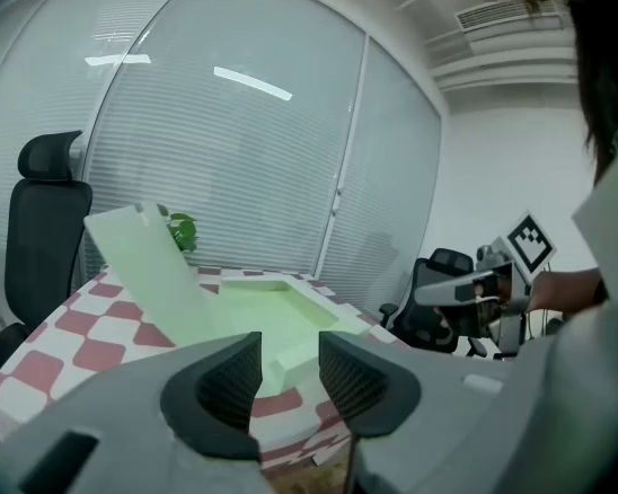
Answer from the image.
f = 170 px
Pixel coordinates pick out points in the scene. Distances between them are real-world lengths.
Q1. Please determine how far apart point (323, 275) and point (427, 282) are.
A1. 0.873 m.

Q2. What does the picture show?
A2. A gripper's view of an open pale green box on a checkered tablecloth in an office-like room.

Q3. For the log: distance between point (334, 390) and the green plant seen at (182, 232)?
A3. 0.524 m.

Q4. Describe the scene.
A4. A gripper with black ridged fingers faces an open, pale green box on a table with a red and white checkered cloth. Black office chairs stand around the table, with a glass partition and closed blinds behind it. On the right, an arm reaches in beside another gripper-like device bearing a black and white square marker.

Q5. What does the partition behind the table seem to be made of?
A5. Glass panels with blinds

